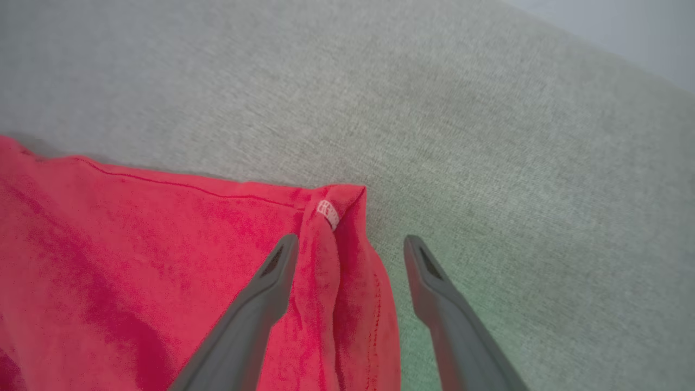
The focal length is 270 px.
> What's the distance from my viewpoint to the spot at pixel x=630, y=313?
Approx. 5.3 in.
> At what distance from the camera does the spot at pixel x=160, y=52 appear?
Approx. 7.0 in.
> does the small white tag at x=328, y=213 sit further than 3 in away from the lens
Yes.
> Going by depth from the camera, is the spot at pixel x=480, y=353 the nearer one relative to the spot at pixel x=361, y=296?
Yes.
